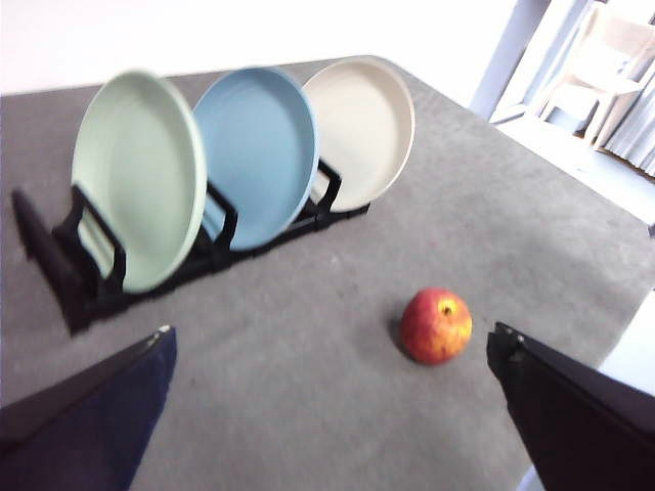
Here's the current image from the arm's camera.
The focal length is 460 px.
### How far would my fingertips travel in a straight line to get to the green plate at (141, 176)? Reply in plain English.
398 mm in a straight line.

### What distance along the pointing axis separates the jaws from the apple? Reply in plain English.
Close to 293 mm.

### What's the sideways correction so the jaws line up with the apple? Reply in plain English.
Something like 101 mm to the right.

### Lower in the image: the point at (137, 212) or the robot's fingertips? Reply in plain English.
The robot's fingertips are lower in the image.

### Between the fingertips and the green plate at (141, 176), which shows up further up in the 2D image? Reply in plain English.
The green plate at (141, 176) is further up in the 2D image.

